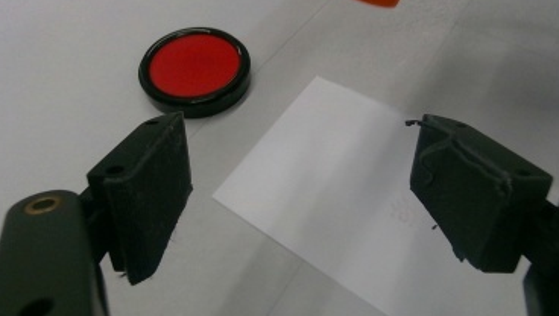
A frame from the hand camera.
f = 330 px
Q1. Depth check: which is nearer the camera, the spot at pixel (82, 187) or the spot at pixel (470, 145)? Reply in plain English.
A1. The spot at pixel (470, 145) is nearer the lens.

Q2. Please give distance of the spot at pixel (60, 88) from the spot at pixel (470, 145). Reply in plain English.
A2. Estimated: 0.233 metres.

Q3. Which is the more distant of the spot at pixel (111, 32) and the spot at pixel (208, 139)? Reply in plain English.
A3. the spot at pixel (111, 32)

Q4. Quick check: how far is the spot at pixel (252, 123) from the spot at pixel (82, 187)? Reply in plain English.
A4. approx 0.099 metres

